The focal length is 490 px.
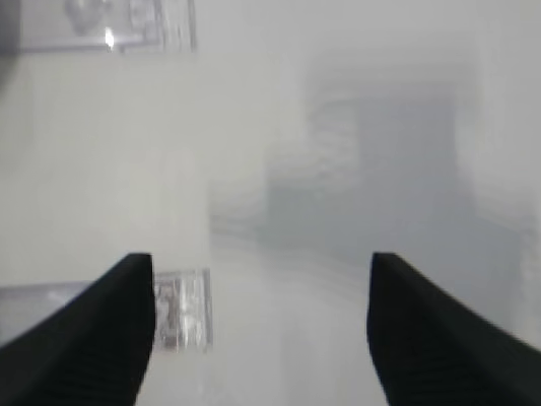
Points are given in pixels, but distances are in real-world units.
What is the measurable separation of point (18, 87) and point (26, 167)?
1.57 inches

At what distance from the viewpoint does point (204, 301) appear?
0.26m

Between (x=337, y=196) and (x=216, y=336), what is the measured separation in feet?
0.32

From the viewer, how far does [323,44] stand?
0.25 meters

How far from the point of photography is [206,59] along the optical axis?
0.25 meters

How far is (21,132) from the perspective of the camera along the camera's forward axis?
0.808ft

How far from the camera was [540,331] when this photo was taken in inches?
10.56

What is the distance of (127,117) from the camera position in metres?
0.25

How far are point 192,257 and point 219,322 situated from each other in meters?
0.04

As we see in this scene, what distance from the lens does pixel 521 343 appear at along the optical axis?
0.268 ft

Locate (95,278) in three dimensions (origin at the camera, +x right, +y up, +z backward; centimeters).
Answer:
(-8.9, -3.9, -25.5)

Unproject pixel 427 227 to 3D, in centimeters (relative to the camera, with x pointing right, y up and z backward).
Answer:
(8.2, -1.3, -26.0)

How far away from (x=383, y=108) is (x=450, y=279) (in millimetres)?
96

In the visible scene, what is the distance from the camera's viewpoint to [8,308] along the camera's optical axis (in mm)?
255

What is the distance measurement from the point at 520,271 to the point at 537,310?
0.02 metres

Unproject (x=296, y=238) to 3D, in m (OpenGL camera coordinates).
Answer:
(0.014, -0.018, -0.258)

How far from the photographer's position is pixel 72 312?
89 millimetres

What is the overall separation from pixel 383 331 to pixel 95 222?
182 mm
